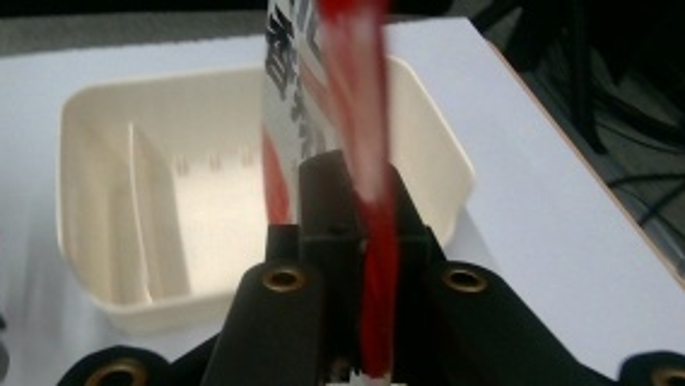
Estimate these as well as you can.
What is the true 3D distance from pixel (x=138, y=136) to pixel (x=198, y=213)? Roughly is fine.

About 70 millimeters.

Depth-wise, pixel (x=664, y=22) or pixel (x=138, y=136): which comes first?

Pixel (x=138, y=136) is closer to the camera.

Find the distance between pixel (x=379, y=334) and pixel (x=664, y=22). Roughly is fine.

roughly 1359 millimeters

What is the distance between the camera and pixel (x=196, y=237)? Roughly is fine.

Maybe 364 millimeters.

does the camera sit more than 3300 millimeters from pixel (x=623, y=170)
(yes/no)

No.

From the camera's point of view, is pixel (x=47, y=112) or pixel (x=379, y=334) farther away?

Pixel (x=47, y=112).

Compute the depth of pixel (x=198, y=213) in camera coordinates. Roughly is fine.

Its depth is about 376 millimeters.

